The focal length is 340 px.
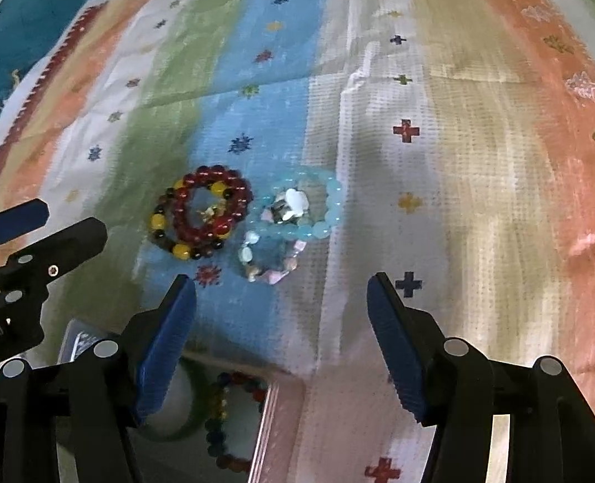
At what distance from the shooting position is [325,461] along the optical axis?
175 mm

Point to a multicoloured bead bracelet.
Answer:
[221,392]

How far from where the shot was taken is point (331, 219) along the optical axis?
0.759 feet

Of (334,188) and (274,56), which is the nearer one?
(334,188)

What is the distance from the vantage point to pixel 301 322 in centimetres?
21.8

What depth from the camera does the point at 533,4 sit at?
0.865ft

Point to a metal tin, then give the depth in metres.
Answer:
(266, 448), 0.137 metres

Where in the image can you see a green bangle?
(183, 431)

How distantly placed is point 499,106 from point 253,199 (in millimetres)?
215

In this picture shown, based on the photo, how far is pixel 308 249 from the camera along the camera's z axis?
232mm

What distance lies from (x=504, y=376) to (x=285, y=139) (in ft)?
0.789

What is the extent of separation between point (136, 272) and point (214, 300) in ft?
0.254

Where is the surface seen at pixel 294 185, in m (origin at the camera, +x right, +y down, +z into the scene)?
(-0.002, -0.042, 0.254)

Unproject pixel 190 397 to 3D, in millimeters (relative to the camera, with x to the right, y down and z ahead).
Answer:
(-72, 110, 212)

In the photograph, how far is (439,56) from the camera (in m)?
0.258

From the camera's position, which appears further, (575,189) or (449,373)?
(575,189)

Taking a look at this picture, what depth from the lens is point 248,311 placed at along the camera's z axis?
0.754ft

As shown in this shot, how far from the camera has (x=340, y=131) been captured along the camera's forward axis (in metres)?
0.257

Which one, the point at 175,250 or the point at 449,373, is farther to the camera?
the point at 175,250

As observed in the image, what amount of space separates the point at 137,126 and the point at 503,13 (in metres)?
0.436
